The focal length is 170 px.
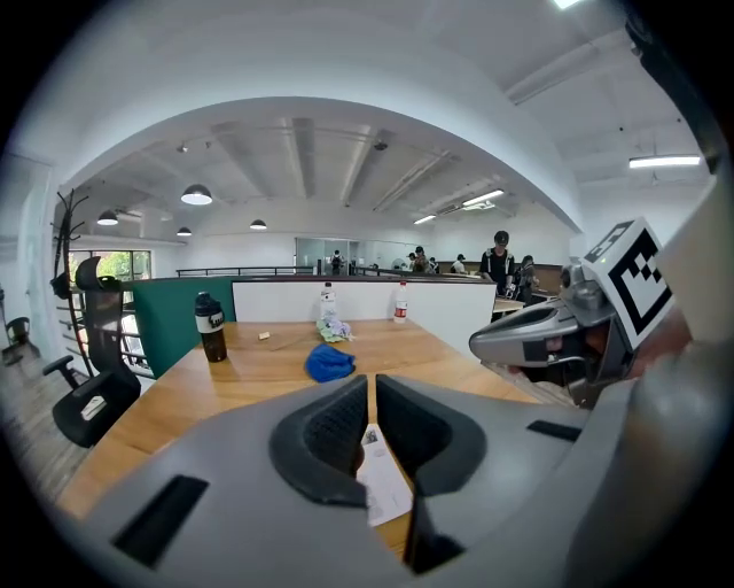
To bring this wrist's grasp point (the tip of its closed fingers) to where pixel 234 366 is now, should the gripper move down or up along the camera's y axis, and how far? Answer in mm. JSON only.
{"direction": "down", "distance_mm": 165}

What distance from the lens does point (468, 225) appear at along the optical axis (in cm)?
464.3

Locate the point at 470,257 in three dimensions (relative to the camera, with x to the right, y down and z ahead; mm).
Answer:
(3106, -1032, 4642)

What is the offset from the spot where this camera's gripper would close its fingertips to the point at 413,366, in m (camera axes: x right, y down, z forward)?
(0.136, 0.176, 0.387)

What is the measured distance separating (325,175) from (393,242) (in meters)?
3.03

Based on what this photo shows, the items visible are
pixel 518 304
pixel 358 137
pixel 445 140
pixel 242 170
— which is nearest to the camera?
pixel 445 140

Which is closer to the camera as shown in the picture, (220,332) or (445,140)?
(220,332)

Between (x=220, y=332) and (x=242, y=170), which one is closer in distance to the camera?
(x=220, y=332)

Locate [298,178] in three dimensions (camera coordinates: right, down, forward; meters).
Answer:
(-1.749, -2.949, 3.835)

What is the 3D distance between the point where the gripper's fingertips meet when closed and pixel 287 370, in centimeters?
43.7

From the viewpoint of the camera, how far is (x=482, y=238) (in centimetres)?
428.5

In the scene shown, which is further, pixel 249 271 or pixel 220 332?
pixel 249 271

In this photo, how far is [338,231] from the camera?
215.20 inches

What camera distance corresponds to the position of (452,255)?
206.01 inches

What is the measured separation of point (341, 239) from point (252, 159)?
3399 millimetres

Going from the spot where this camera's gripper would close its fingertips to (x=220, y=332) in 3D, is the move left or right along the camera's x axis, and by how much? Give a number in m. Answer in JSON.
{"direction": "left", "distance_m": 0.445}

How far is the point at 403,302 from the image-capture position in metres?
0.87

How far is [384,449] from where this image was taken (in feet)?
0.69

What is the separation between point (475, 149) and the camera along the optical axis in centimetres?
104.0

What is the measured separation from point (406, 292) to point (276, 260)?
5483mm

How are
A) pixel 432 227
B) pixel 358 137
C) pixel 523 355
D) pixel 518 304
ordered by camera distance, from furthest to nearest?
pixel 432 227 → pixel 358 137 → pixel 518 304 → pixel 523 355

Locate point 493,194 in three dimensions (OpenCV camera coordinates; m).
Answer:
(2.723, -2.095, 2.914)

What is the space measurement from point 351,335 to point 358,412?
1.940 feet

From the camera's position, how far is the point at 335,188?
463.0cm

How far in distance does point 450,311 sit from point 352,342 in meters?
0.73

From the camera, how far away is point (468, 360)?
52.4 cm

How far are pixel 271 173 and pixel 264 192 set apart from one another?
100.7 centimetres
